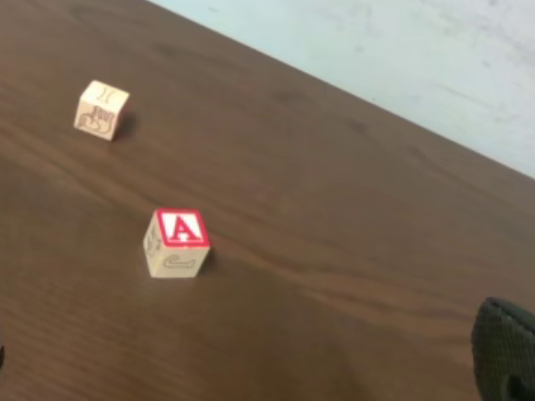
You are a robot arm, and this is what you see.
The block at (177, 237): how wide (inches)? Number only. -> 1.7
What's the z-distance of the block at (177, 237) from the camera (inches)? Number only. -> 11.3
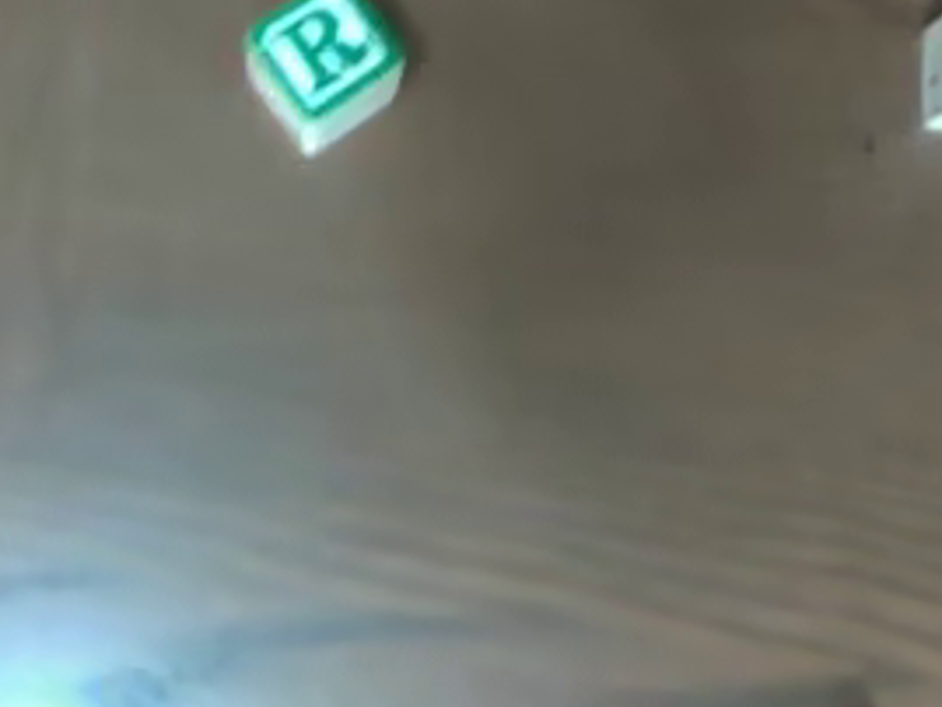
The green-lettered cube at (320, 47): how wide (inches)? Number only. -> 1.4
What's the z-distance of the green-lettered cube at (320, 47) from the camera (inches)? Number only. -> 11.1
